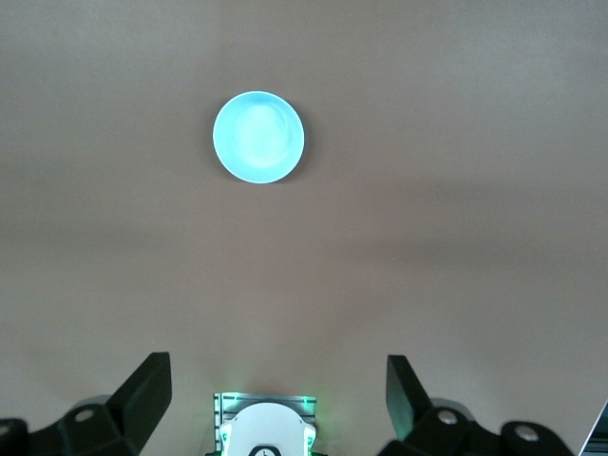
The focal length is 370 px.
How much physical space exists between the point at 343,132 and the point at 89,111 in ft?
1.171

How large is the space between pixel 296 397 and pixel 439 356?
0.279 metres

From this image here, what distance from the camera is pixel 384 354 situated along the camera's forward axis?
2.196 feet

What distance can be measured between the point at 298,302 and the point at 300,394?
0.205m

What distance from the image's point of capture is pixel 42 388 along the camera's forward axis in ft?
2.236

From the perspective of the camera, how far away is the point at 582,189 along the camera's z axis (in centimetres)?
56.5

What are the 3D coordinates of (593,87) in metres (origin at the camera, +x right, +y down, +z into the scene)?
(0.402, -0.199, 0.511)

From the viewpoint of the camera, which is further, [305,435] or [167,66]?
[305,435]

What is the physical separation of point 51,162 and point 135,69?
189 mm

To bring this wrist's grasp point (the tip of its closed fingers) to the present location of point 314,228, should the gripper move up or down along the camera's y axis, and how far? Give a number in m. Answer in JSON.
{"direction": "up", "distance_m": 0.061}

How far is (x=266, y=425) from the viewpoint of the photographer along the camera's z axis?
2.162 ft

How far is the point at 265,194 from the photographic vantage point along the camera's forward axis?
558 mm

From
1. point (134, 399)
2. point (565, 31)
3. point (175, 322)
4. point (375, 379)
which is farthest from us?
point (375, 379)

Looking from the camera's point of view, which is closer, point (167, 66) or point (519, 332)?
point (167, 66)

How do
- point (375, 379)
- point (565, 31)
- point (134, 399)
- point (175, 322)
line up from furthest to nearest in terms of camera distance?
point (375, 379), point (175, 322), point (565, 31), point (134, 399)

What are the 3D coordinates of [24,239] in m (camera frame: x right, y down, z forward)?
(-0.445, 0.016, 0.574)

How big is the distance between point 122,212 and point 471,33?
560mm

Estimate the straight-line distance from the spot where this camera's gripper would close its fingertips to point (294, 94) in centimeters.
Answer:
42.4

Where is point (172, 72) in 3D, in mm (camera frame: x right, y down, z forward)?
(-181, -212, 494)

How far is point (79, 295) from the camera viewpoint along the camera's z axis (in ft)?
2.008

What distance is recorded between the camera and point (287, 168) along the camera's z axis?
0.518m

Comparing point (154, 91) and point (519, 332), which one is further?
point (519, 332)

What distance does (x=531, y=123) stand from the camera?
528 mm

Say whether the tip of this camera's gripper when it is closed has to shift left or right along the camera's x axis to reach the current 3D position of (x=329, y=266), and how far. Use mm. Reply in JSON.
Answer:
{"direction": "right", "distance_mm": 48}

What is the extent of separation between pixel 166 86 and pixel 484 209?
1.648ft

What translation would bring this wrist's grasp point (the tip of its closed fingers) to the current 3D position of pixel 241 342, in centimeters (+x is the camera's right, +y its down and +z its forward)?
(-10.4, 14.1, 48.9)

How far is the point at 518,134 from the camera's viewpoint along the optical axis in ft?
1.748
